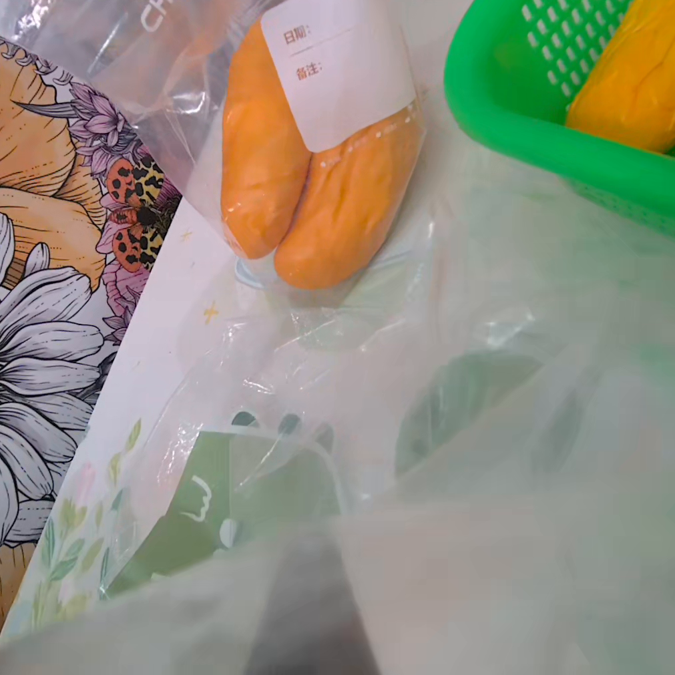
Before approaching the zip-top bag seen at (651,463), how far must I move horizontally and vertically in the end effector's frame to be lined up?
141 mm right and 54 mm down

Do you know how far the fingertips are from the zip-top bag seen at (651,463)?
169 mm

